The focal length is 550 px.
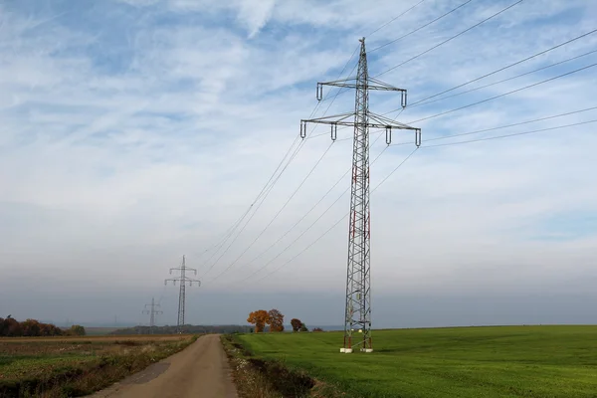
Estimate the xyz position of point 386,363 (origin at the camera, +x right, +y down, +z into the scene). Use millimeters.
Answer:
(7300, 13651, 45594)

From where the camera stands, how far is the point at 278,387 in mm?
29344

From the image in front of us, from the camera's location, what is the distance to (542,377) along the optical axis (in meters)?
34.2

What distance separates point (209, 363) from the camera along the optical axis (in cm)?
4869

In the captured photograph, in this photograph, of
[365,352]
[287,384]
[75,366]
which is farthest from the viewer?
[365,352]

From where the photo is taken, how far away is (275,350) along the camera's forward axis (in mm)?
73312

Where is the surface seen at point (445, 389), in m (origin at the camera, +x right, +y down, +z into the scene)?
(7.66, 9.94, 28.70)

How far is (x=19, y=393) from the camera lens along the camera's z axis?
85.4 feet

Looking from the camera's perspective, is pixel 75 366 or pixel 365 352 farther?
pixel 365 352

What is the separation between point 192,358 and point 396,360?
20.8 meters

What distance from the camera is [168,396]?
25.8 m

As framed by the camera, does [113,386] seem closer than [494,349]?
Yes

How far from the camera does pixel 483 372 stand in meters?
36.8

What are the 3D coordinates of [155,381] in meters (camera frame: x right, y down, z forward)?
(-8.49, 10.86, 32.72)

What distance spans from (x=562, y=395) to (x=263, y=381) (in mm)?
15325

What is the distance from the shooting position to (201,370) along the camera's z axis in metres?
41.2

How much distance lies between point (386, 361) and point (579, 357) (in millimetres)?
20017

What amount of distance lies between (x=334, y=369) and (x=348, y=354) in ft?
67.0

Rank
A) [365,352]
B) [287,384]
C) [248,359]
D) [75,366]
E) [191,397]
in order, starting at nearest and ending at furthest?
[191,397], [287,384], [75,366], [248,359], [365,352]

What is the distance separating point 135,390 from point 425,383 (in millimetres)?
15887

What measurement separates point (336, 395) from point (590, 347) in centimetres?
5035

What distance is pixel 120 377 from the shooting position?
3484cm

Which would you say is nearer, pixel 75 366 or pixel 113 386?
pixel 113 386
